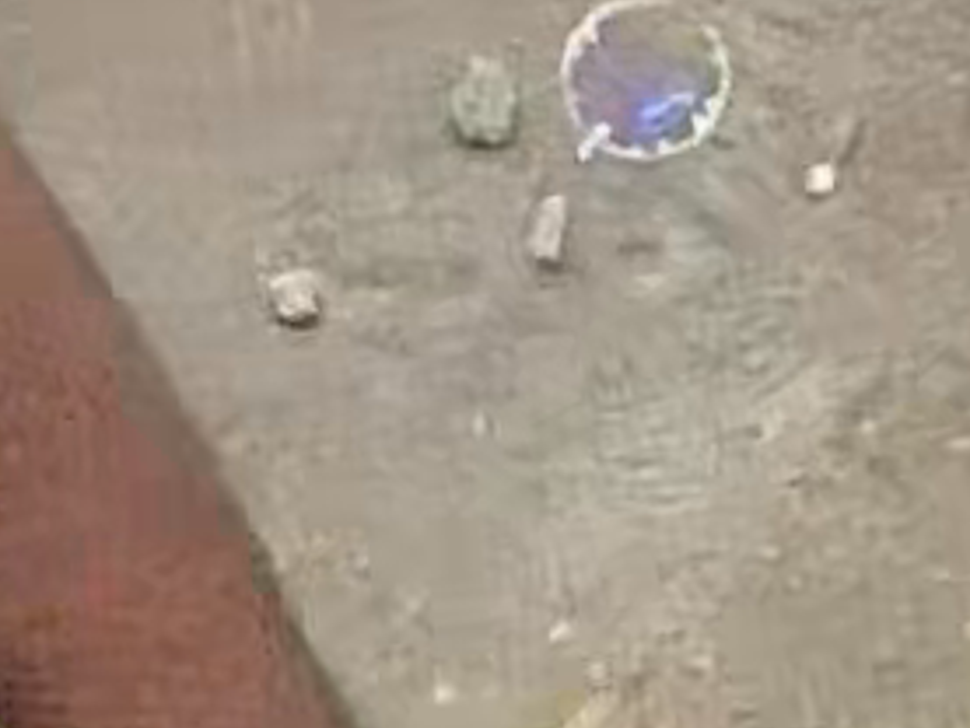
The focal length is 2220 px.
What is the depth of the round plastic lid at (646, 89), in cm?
73.3
